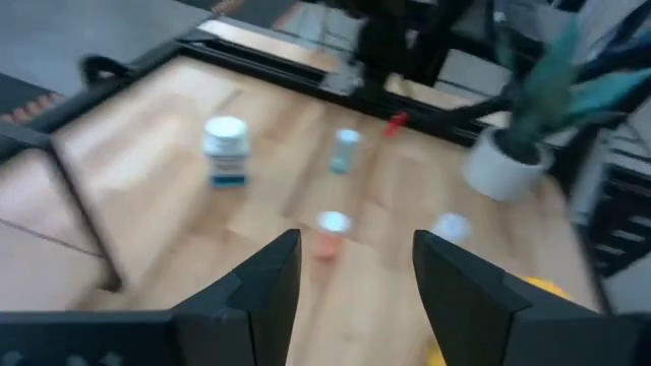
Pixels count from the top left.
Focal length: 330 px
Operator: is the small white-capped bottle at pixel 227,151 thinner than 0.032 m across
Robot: no
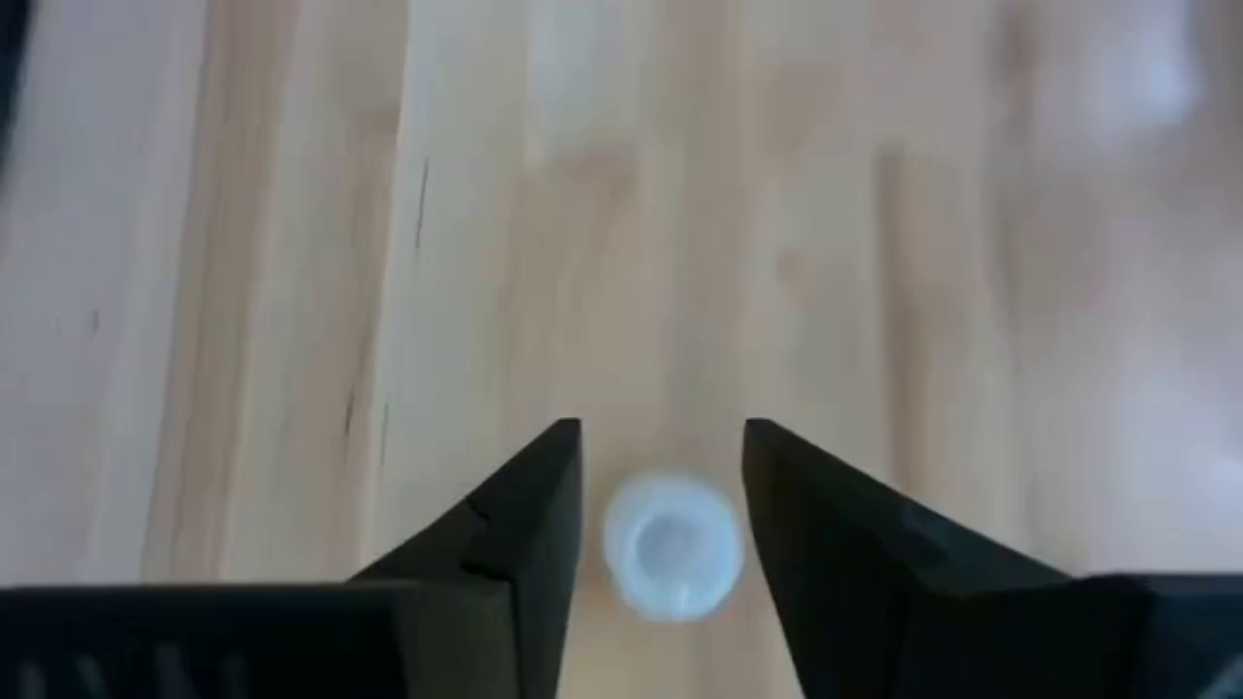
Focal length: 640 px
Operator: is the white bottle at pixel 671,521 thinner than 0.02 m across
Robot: no
